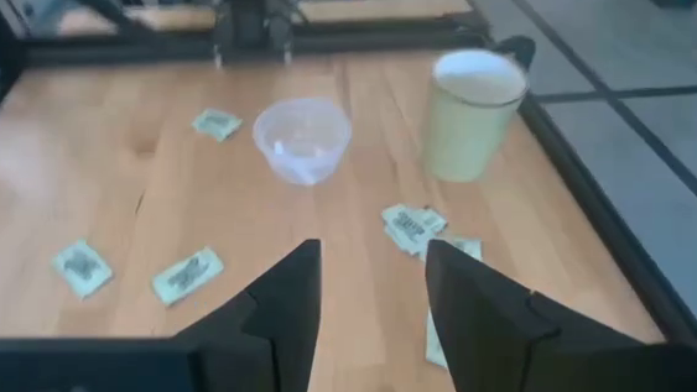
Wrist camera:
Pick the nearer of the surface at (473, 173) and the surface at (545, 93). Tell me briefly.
Should be the surface at (473, 173).
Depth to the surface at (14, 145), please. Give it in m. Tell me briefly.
Roughly 0.5 meters from the viewpoint.
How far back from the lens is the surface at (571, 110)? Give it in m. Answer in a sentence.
I'd estimate 2.0 meters.
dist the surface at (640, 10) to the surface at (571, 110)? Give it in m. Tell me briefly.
1.4 meters or so.
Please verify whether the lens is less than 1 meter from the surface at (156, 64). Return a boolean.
true
